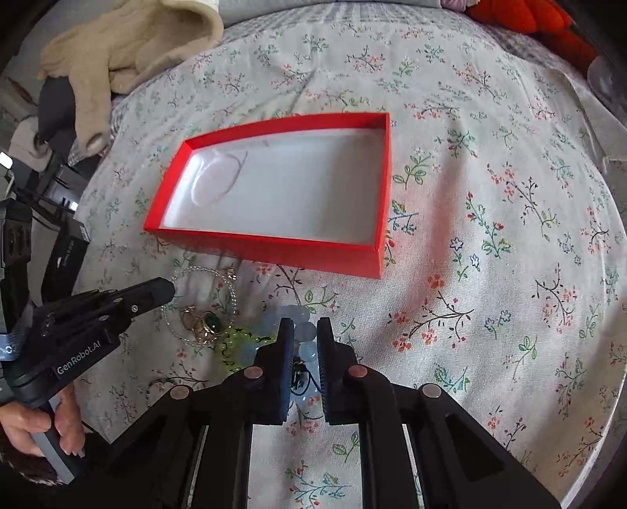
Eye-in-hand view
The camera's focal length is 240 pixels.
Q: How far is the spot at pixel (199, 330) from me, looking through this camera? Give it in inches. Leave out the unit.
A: 7.5
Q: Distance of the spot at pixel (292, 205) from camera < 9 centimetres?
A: No.
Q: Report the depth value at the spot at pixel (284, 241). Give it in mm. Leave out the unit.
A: 120
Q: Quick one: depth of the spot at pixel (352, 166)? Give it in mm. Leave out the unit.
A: 137
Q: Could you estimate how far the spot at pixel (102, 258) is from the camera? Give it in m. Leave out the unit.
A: 0.256
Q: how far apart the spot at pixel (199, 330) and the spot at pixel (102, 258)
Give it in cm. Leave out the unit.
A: 22.4
